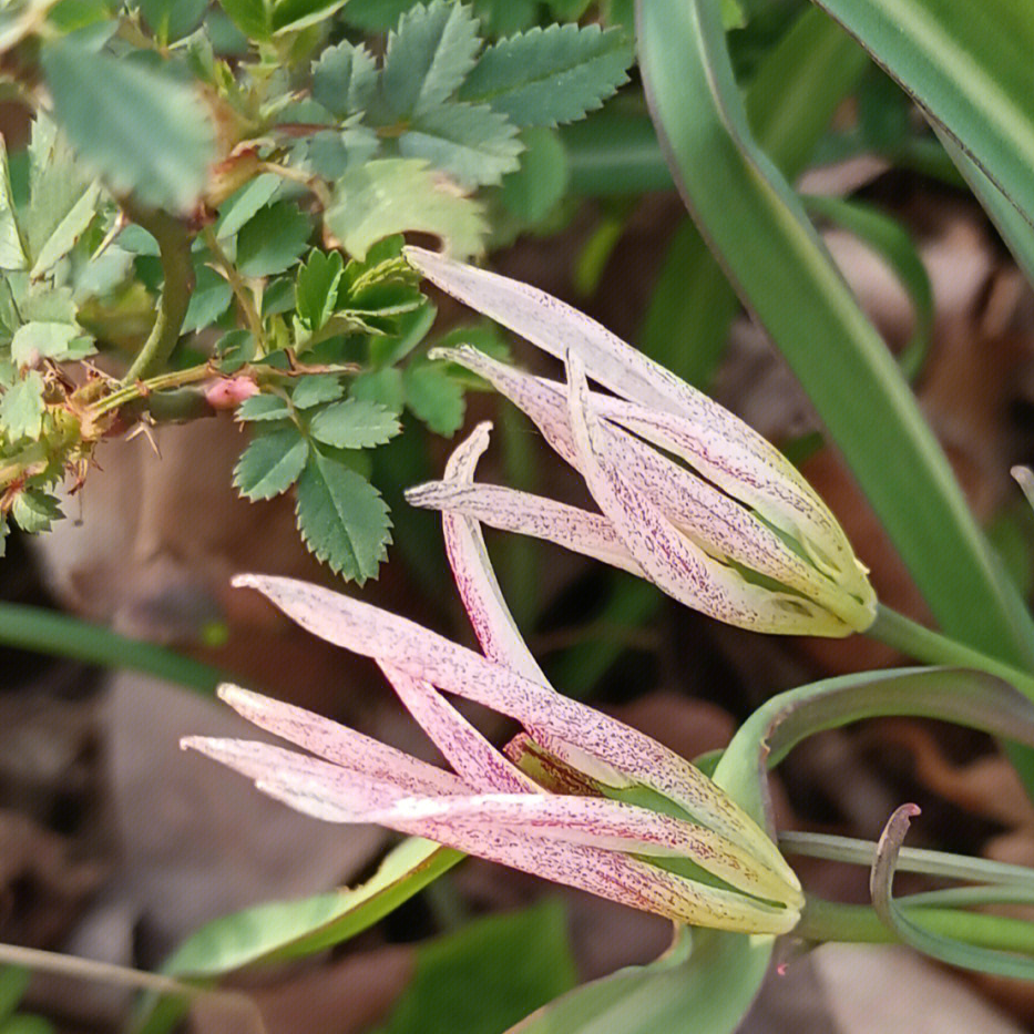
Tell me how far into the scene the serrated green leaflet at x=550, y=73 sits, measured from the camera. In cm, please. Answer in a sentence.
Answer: In this image, the depth of the serrated green leaflet at x=550, y=73 is roughly 16.0 cm.
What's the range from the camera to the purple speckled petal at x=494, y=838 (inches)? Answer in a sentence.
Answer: Relative to the camera, the purple speckled petal at x=494, y=838 sits at a depth of 5.8 in.
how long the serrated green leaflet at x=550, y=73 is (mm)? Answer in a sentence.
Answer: End to end, the serrated green leaflet at x=550, y=73 spans about 14 mm.
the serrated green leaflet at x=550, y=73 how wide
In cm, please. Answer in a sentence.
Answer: The estimated width of the serrated green leaflet at x=550, y=73 is 0.8 cm.
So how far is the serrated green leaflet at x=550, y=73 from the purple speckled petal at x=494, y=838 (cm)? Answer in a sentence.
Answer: The Euclidean distance from the serrated green leaflet at x=550, y=73 to the purple speckled petal at x=494, y=838 measures 6.1 cm.
